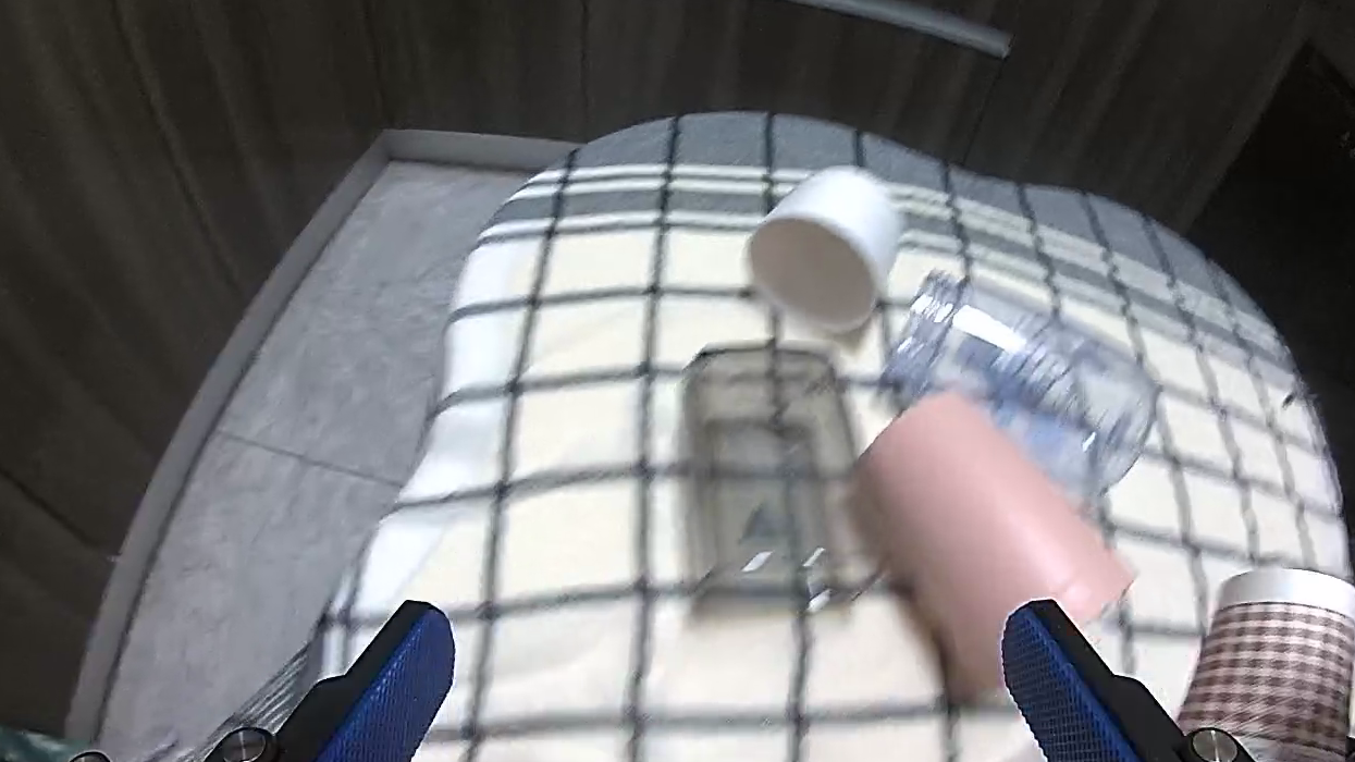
Between the houndstooth paper cup near [1270, 683] and the white cup near [823, 249], the lens is nearest to the houndstooth paper cup.
Measured across, the white cup near [823, 249] comes to 6.0 centimetres.
Measured point to point, the houndstooth paper cup near [1270, 683] and the pink cup near [968, 520] are 12.3 centimetres apart.
The distance from the camera to the pink cup near [968, 520] is 22.6 centimetres.
